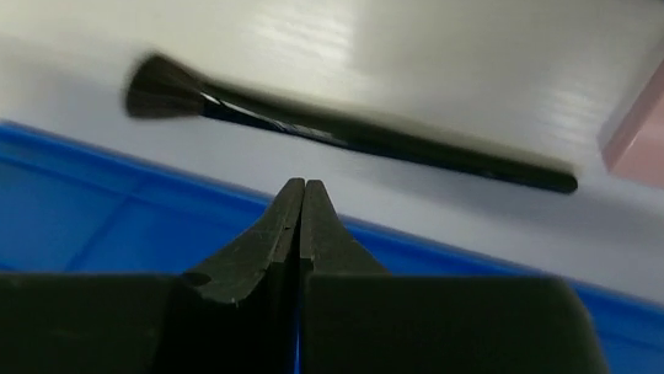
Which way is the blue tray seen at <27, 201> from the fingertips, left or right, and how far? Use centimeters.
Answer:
11.8 centimeters to the left
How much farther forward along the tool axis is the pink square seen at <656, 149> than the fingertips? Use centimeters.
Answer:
1.2 centimeters
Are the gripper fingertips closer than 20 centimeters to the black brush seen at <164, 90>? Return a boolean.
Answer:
true
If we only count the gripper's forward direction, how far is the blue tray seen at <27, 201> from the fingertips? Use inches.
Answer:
0.9 inches
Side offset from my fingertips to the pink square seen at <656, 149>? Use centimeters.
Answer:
11.2 centimeters to the right
